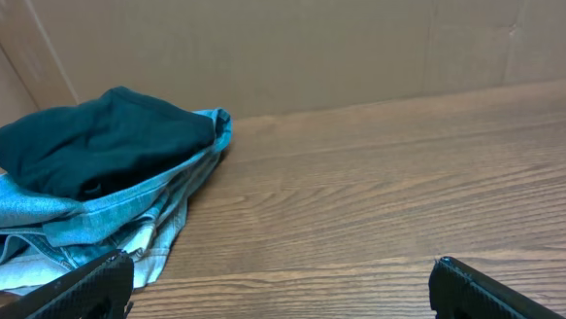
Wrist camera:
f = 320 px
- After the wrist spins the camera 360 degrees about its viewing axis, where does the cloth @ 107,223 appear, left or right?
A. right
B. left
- B
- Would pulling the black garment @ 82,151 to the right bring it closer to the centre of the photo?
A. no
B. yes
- B
